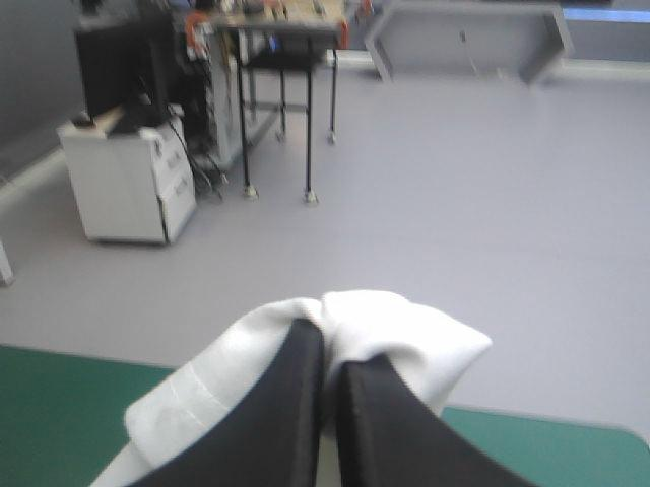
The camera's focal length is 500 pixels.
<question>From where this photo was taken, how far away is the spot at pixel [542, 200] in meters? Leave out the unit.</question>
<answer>2.59</answer>
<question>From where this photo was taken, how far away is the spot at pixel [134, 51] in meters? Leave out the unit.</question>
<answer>1.94</answer>
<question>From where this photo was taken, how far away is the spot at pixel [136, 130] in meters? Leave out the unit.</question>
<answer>2.07</answer>
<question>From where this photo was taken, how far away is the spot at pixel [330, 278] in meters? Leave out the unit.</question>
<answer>2.04</answer>
